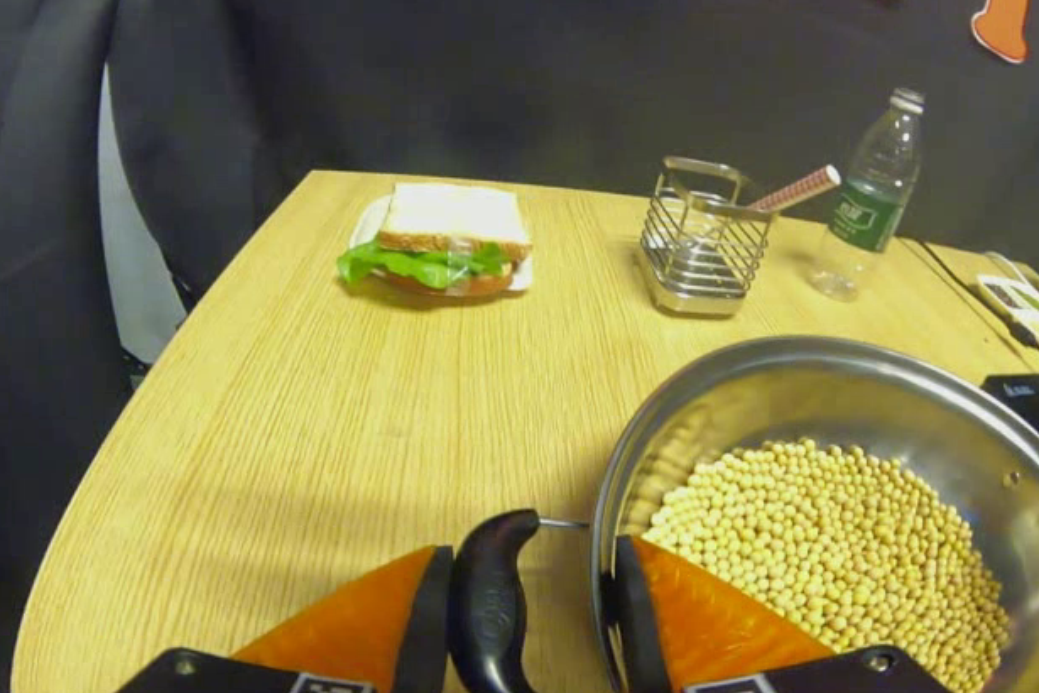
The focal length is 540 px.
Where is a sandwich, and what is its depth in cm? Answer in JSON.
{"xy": [446, 249], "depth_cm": 35.7}
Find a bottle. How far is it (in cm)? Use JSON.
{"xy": [882, 168], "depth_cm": 38.4}
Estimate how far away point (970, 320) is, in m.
0.443
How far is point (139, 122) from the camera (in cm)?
49.8
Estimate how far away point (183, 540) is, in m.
0.180
